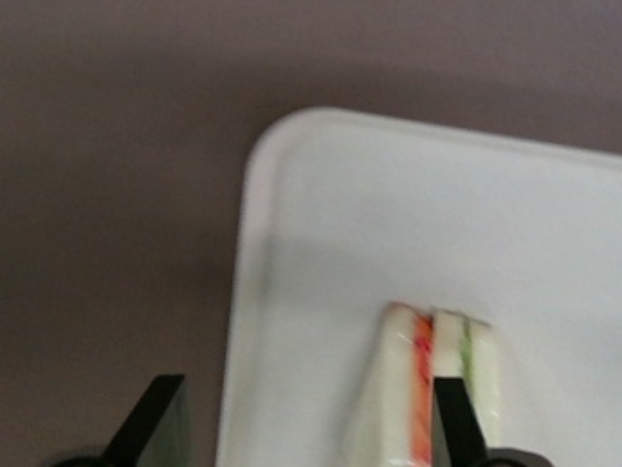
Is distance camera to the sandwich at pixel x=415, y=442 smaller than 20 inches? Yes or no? yes
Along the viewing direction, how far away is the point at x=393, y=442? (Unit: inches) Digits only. 12.2
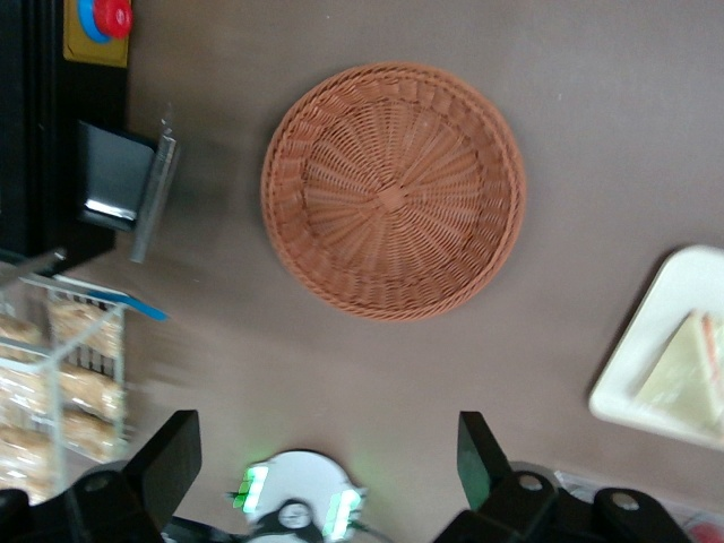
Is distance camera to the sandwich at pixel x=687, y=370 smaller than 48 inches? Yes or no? yes
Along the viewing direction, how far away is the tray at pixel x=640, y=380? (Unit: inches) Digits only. 23.7
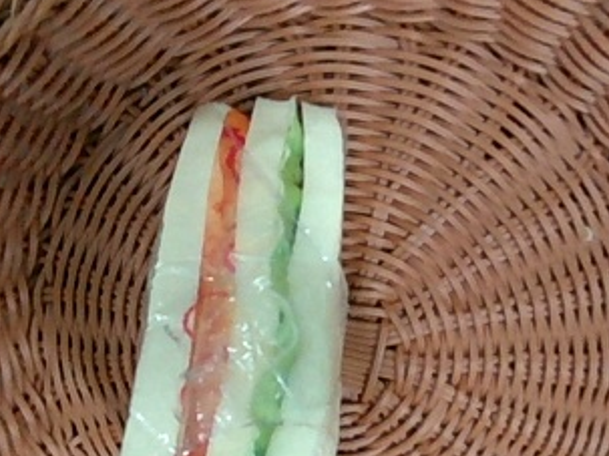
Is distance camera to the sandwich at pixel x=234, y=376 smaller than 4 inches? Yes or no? no
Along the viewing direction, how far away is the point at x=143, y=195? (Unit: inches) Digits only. 10.5
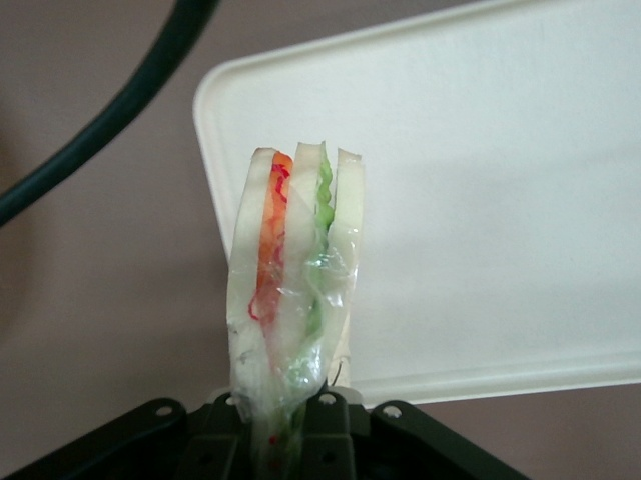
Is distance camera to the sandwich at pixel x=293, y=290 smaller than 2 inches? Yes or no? no
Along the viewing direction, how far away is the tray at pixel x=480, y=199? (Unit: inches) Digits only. 10.5
